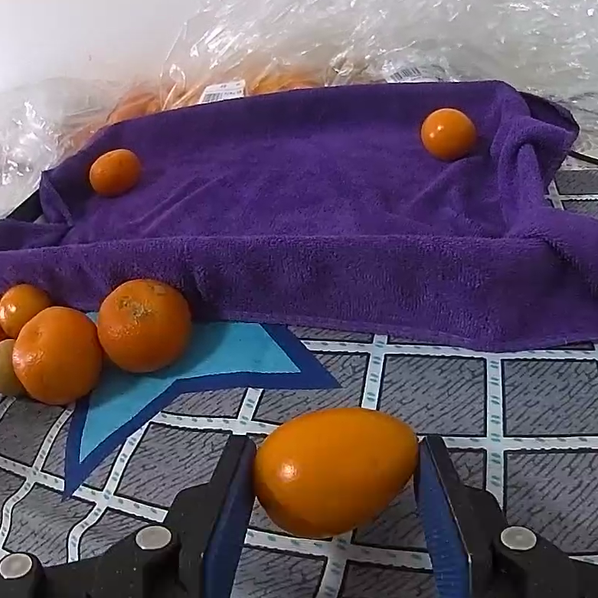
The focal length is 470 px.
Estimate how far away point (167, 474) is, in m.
0.15
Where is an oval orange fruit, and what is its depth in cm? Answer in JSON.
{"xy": [145, 317], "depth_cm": 17.3}
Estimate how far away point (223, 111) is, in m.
0.34
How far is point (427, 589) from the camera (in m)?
0.11
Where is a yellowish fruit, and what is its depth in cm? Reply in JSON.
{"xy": [328, 469], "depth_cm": 10.0}
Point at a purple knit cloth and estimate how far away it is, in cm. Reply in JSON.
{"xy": [294, 207], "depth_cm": 25.3}
